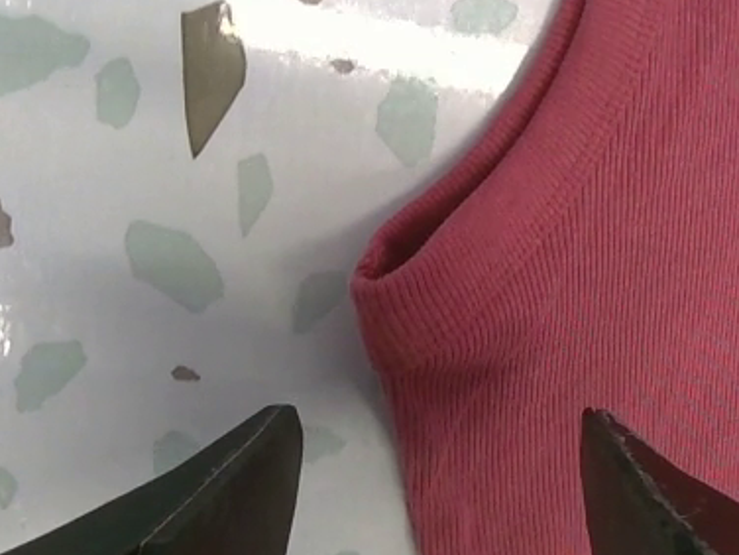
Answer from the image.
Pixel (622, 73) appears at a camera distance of 159 millimetres.
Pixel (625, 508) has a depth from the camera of 101 millimetres.
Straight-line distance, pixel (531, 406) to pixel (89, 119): 109 millimetres.
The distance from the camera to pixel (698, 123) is 167 millimetres.
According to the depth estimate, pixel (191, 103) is 142 millimetres from the camera.
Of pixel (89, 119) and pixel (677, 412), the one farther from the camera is pixel (677, 412).
